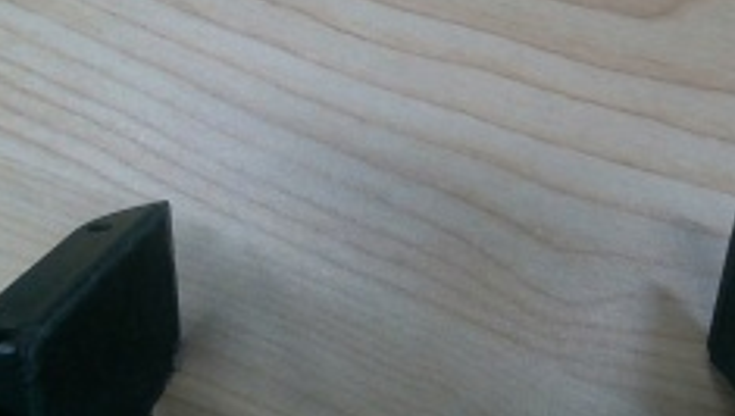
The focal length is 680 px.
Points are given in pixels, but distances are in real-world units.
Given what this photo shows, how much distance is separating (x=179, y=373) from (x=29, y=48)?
7.3 centimetres

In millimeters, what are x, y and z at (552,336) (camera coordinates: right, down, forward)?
(28, 19, 102)

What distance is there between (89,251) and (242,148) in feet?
0.153

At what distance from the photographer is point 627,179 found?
0.114 m

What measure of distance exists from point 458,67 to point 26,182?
0.260ft

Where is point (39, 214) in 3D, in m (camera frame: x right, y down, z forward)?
(-0.055, 0.001, 0.115)

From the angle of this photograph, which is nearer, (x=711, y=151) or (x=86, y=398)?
(x=86, y=398)

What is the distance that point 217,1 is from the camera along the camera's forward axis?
136mm

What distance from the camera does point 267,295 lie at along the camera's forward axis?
107 mm

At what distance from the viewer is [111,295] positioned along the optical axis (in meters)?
0.074

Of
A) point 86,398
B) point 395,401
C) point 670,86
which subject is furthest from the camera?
point 670,86

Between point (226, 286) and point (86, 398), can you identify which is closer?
point (86, 398)

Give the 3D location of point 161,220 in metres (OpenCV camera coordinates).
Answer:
(-0.027, 0.002, 0.088)

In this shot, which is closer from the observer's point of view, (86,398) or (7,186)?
(86,398)

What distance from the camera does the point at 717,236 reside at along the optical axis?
109 millimetres

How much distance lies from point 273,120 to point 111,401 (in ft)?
0.203

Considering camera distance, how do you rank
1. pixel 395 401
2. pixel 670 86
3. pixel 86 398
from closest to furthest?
pixel 86 398, pixel 395 401, pixel 670 86

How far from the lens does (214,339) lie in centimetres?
10.4

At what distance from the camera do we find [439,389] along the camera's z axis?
3.91 inches

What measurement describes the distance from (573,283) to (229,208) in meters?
0.057

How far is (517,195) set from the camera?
0.114m

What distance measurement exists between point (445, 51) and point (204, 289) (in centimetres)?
6.2

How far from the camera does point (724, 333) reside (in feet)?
0.315
